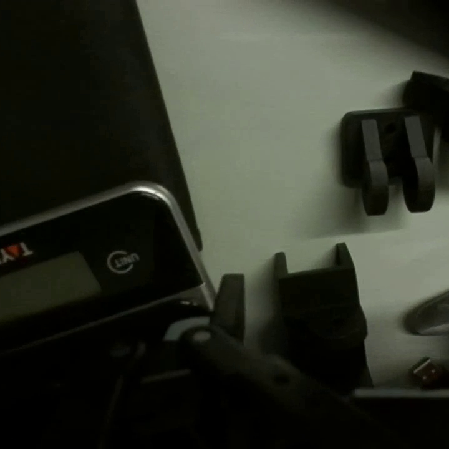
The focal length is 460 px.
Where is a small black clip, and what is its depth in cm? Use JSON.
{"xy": [386, 136], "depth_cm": 19.9}
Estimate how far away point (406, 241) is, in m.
0.230
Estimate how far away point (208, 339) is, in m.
0.113
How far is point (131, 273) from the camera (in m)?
0.197
